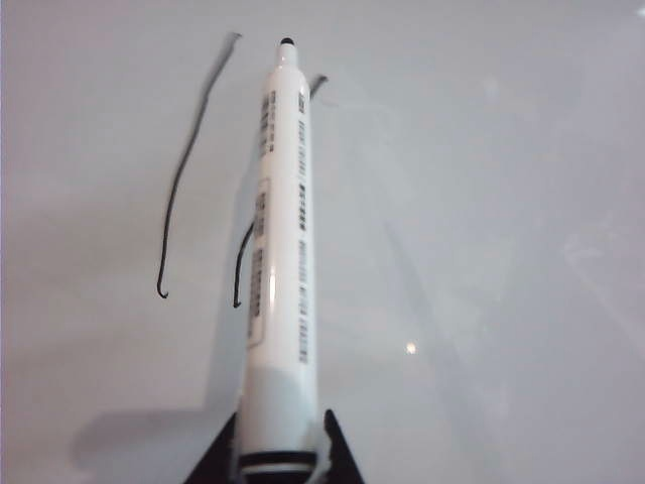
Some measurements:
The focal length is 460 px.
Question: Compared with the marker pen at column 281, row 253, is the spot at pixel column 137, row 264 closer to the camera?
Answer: Nope

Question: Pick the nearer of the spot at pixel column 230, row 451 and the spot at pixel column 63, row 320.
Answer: The spot at pixel column 230, row 451

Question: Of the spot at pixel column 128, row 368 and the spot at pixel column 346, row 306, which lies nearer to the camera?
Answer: The spot at pixel column 346, row 306

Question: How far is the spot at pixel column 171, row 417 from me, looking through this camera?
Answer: 10.1 inches

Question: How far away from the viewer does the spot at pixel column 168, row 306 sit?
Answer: 9.2 inches

